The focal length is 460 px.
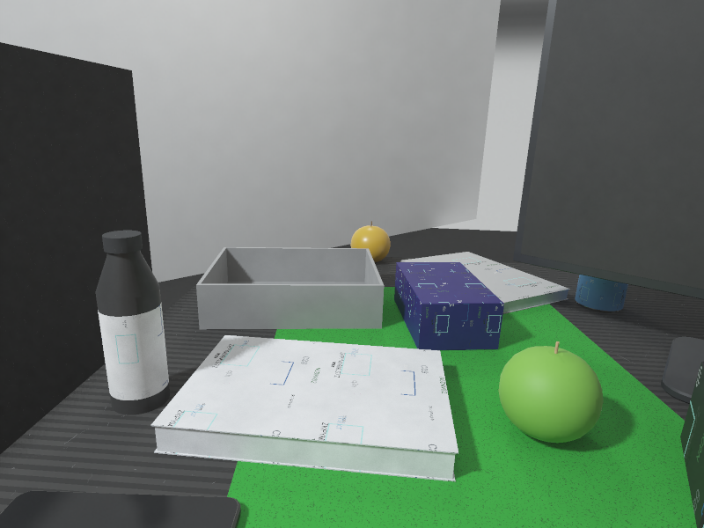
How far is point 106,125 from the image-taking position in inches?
31.42

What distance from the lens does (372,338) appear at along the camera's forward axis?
576mm

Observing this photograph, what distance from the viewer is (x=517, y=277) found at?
76.8 cm

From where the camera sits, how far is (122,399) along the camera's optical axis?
1.344 ft

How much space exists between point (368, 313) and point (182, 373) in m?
0.234

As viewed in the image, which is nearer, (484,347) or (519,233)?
(484,347)

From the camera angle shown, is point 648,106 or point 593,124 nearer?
point 648,106

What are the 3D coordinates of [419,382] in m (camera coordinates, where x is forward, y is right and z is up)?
(0.431, 0.063, -0.111)

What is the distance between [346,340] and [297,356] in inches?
4.31

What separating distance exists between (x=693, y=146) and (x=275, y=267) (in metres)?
0.566

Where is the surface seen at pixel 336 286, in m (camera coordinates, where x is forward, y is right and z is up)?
(0.582, -0.019, -0.028)

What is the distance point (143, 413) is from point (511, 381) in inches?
12.83

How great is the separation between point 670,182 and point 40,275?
808mm

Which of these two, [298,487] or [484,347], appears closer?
[298,487]

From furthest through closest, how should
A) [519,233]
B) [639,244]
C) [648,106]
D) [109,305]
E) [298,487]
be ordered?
[519,233] > [639,244] > [648,106] > [109,305] > [298,487]

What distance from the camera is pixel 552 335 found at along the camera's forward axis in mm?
599

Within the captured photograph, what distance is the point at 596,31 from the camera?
0.506 m

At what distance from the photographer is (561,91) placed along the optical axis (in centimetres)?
54.0

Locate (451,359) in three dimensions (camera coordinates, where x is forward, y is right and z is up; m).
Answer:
(0.530, 0.114, -0.110)

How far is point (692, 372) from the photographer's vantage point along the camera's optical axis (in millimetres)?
498

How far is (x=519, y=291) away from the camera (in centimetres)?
70.2

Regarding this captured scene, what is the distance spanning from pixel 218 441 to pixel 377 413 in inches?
5.04

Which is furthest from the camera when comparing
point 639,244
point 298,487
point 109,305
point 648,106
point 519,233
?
point 519,233
